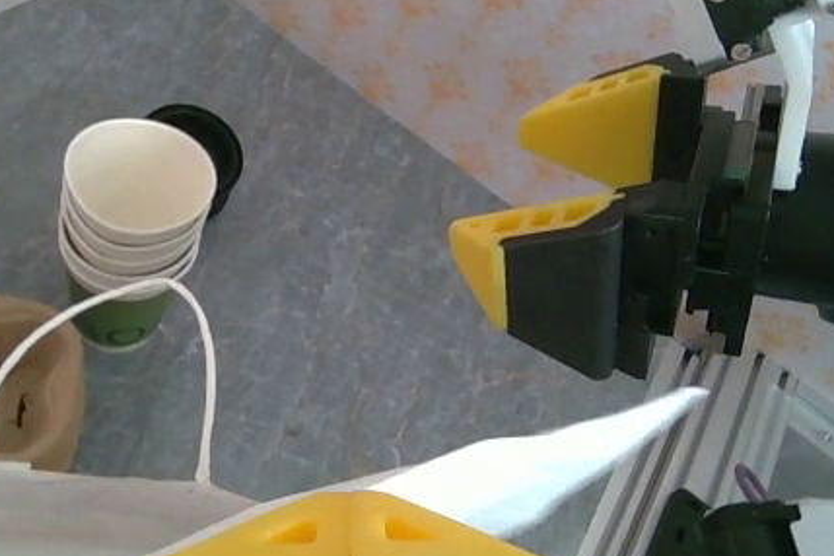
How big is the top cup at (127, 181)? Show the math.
True span ≈ 8.6 cm
Edge pixels: (65, 181), (214, 181)
Span in pixels = 214 - 65 = 149 px
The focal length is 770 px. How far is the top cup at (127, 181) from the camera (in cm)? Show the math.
Depth = focal length × true span / span in pixels = 770 × 8.6 / 149 = 44.4 cm
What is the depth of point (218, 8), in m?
0.834
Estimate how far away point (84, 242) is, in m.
0.446
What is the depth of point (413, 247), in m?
0.721
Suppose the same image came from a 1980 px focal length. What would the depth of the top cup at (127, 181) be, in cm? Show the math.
Depth = focal length × true span / span in pixels = 1980 × 8.6 / 149 = 114.3 cm
